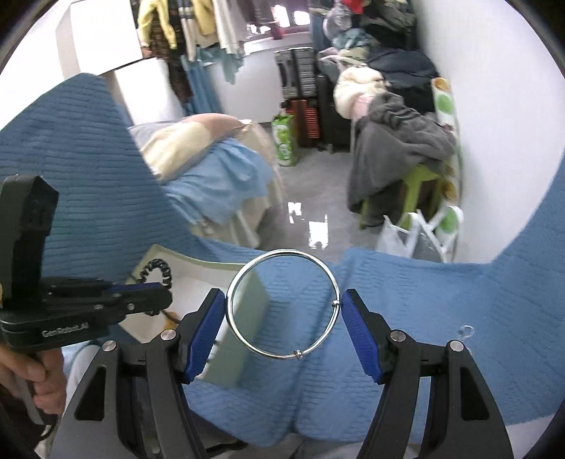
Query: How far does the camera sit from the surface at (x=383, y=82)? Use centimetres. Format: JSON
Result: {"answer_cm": 76.8}
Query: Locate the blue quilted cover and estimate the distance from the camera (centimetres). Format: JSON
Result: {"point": [423, 317], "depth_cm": 30.2}
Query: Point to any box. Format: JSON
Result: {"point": [197, 268]}
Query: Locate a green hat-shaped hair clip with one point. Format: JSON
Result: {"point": null}
